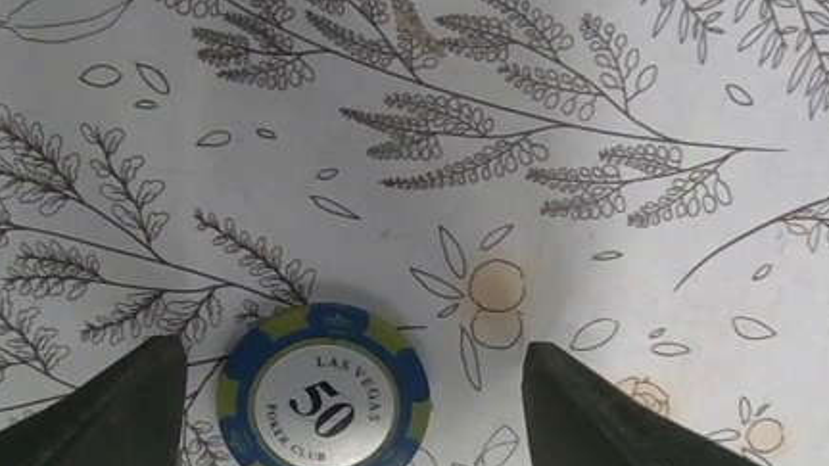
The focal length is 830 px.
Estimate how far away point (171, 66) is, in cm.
14.0
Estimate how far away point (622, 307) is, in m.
0.15
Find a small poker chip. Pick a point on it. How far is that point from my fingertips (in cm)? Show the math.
Where the fingertips would meet: at (358, 356), depth ≈ 14.9 cm
Small poker chip: at (323, 378), depth ≈ 15.3 cm
Ahead = object depth − fingertip depth = 15.3 − 14.9 = 0.4 cm
Right of the fingertips ≈ -0.7 cm
Down from the fingertips ≈ 0.5 cm
Straight-line distance = √(ahead² + right² + down²) = √(0.4² + (-0.7)² + 0.5²) = 0.9 cm
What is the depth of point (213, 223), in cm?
14.7
